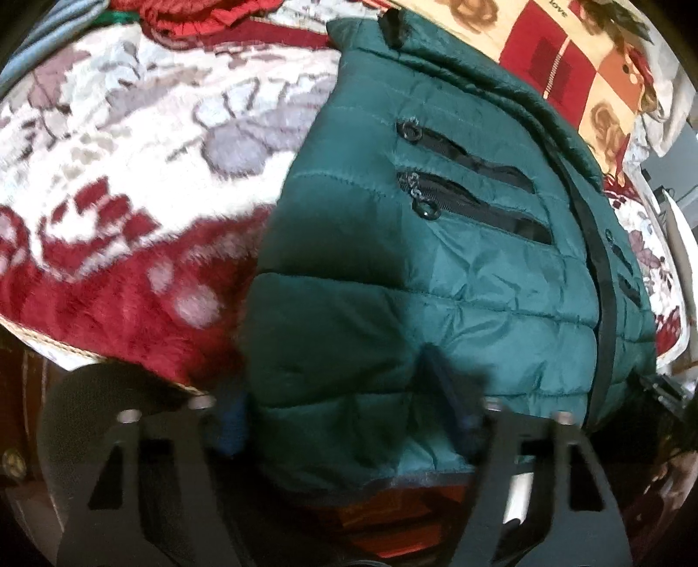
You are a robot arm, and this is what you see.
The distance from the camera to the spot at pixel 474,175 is 135 millimeters.
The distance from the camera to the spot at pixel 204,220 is 118 millimeters.
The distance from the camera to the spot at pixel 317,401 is 88 millimeters.
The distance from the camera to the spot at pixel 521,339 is 107 millimeters.
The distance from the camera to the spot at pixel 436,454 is 94 millimeters.
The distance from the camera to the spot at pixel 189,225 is 116 millimeters.
